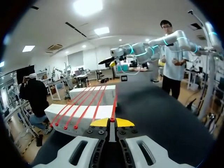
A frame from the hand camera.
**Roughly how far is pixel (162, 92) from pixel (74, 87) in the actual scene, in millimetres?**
2987 mm

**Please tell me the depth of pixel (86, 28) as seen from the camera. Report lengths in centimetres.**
209.0 cm

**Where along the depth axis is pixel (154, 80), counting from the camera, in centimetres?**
230.7 cm

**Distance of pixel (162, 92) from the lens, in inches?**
19.3 in

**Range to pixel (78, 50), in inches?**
176.4 in

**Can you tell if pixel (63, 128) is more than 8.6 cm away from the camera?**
Yes

